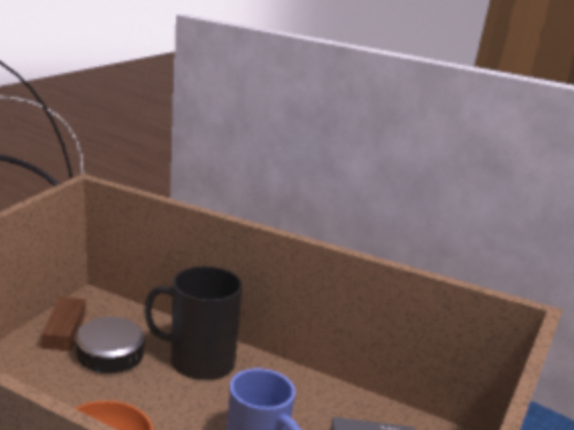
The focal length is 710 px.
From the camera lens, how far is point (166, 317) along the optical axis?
0.947 m

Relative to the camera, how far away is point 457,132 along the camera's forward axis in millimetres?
1042

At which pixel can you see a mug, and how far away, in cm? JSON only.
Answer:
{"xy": [201, 321], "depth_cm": 79.7}

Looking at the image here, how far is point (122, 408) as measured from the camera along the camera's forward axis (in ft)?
2.359

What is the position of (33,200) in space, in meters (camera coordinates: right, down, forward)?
(-0.317, -0.020, 0.856)

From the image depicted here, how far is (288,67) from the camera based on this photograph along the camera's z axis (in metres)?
1.177

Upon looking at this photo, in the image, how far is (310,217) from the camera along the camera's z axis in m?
1.231

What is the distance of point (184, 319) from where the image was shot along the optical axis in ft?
2.635

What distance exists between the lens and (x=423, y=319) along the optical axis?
2.607 feet

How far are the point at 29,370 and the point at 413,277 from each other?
45.5 cm

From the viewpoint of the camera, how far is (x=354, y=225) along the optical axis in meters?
1.182

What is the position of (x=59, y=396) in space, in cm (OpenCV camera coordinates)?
(-25.9, 20.9, 76.9)
